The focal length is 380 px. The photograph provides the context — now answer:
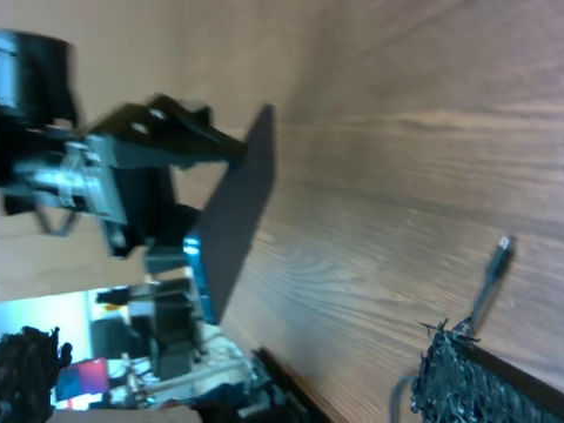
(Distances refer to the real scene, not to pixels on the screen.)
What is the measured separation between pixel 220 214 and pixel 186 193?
0.77 metres

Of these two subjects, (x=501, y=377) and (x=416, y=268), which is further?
(x=416, y=268)

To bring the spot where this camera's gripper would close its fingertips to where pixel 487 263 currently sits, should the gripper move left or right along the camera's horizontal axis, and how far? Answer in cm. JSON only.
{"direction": "right", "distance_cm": 15.6}

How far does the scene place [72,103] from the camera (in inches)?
10.83

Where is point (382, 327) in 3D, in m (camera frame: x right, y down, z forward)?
(0.098, 0.114, 0.387)

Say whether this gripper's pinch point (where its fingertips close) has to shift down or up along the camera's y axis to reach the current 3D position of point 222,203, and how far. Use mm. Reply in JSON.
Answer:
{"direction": "up", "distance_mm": 39}

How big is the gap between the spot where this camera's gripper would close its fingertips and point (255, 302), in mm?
555

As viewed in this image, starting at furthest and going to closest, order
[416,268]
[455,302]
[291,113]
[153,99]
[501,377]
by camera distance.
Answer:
[291,113], [416,268], [455,302], [153,99], [501,377]

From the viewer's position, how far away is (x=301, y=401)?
51.5cm

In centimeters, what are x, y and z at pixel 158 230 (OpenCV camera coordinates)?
(-9.8, 1.5, 29.2)

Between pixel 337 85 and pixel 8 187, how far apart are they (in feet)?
1.05

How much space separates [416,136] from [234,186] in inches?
7.17

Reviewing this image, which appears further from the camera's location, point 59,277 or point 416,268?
point 59,277

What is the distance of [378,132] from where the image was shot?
1.200ft

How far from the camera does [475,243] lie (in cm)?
29.5

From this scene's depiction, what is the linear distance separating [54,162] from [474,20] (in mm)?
308

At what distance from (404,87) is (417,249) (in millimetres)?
139

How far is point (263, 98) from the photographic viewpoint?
1.796 ft

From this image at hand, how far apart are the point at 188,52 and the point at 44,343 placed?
85.6 centimetres

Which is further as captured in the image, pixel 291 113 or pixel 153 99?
pixel 291 113

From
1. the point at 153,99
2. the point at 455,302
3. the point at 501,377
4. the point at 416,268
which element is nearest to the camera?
the point at 501,377

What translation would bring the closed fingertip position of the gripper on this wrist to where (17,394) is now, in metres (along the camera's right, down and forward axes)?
(-0.046, 0.004, -0.020)

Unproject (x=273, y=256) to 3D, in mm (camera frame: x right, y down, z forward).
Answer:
(-15, 67, 571)

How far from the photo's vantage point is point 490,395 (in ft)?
0.25

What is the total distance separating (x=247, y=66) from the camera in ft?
1.91

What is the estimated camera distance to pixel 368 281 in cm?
39.9

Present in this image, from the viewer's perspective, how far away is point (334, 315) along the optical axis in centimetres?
45.4
